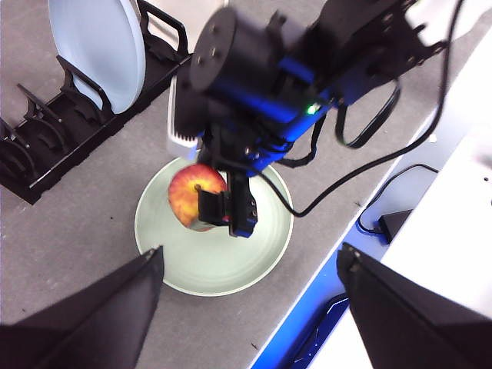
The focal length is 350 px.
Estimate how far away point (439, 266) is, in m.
0.43
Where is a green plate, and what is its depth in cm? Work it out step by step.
Location: (211, 263)
Edges: (136, 213), (284, 251)
Size in pixels = sqrt((284 - 136)^2 + (251 - 213)^2) = 153 px
Actual size ≈ 19.2 cm
Distance from the camera = focal length * actual size / size in pixels = 350 * 19.2 / 153 = 43.9 cm
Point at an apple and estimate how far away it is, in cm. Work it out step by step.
Location: (195, 177)
Edges: (182, 224), (206, 165)
Size in pixels = sqrt((206 - 182)^2 + (224 - 165)^2) = 64 px
Actual size ≈ 5.8 cm
Distance from the camera = focal length * actual size / size in pixels = 350 * 5.8 / 64 = 31.7 cm
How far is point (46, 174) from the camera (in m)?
0.48
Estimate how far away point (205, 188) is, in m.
0.31
